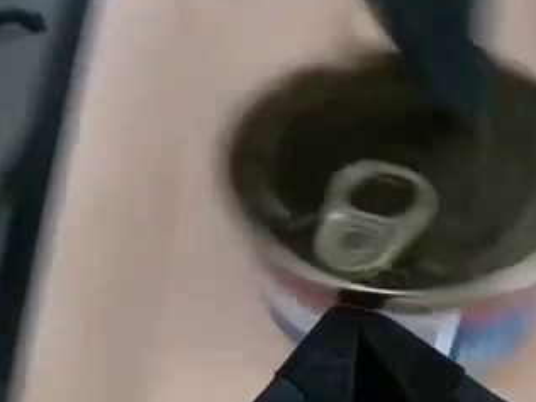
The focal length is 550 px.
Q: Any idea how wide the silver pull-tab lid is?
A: 0.9 inches wide.
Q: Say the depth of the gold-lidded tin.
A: I'd say 4.8 inches.
